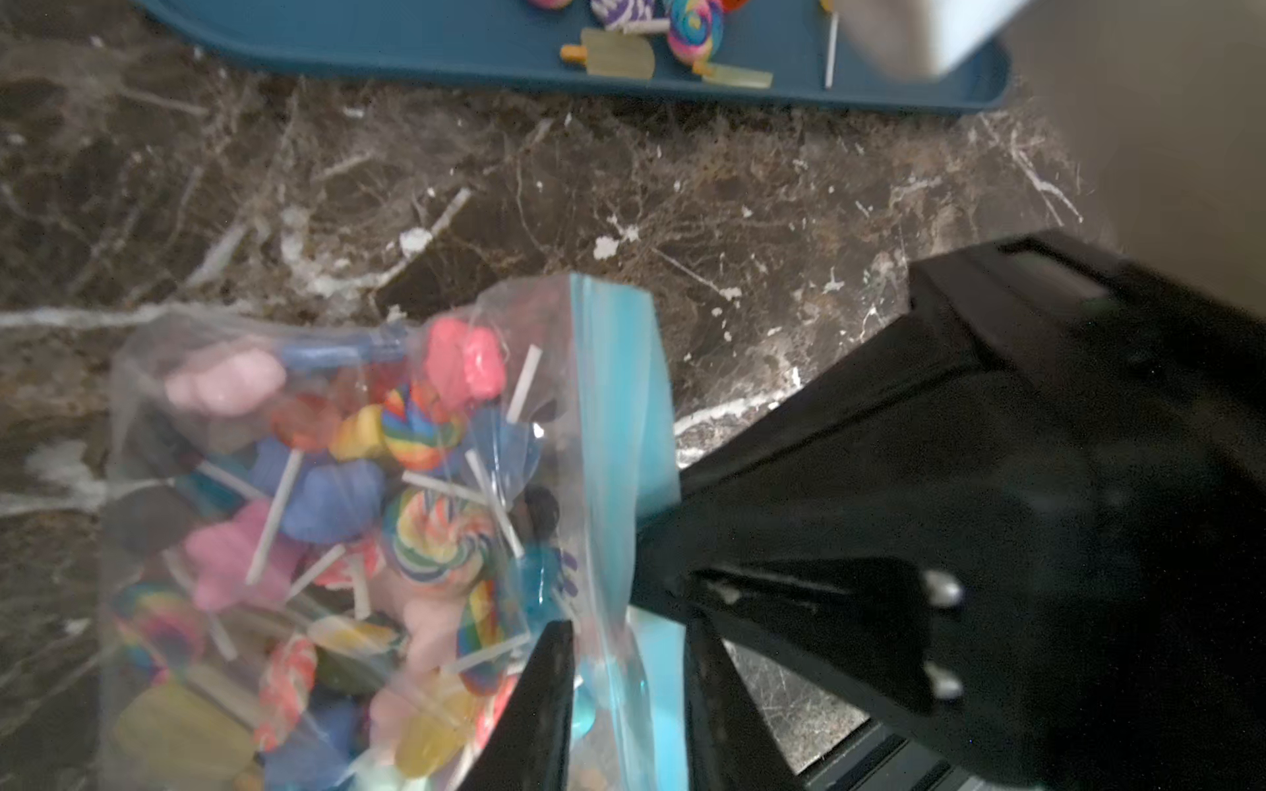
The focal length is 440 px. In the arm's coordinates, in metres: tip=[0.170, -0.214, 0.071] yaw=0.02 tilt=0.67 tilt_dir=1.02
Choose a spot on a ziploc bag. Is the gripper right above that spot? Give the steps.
Ziploc bag: pixel (371, 506)
Going straight down, the gripper lands at: (557, 568)
Error right in the image: about -0.053 m
Error up in the image: about 0.026 m
Image right, in the arm's axes = (cos(yaw), sin(yaw)) = (cos(0.02), sin(0.02)) = (1.000, 0.020)
Image up, in the arm's axes = (-sin(yaw), cos(yaw)) = (-0.020, 1.000)
Move = error right * image right + error up * image up = -0.053 * (1.000, 0.020) + 0.026 * (-0.020, 1.000) = (-0.054, 0.025) m
Goal = tip + move = (0.170, -0.214) + (-0.054, 0.025) = (0.116, -0.189) m
Length of the move = sqrt((-0.054)^2 + 0.025^2) = 0.060 m
Lined up (within 0.02 m)? 0.060 >= 0.02, so no
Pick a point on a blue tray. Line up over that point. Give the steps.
Blue tray: pixel (459, 42)
Going straight down, the gripper lands at: (557, 568)
Error right in the image: about -0.035 m
Error up in the image: about 0.159 m
Image right, in the arm's axes = (cos(yaw), sin(yaw)) = (cos(0.02), sin(0.02)) = (1.000, 0.020)
Image up, in the arm's axes = (-sin(yaw), cos(yaw)) = (-0.020, 1.000)
Move = error right * image right + error up * image up = -0.035 * (1.000, 0.020) + 0.159 * (-0.020, 1.000) = (-0.038, 0.158) m
Goal = tip + move = (0.170, -0.214) + (-0.038, 0.158) = (0.132, -0.056) m
Length of the move = sqrt((-0.038)^2 + 0.158^2) = 0.163 m
Lined up before the move (within 0.02 m)? 0.163 >= 0.02, so no
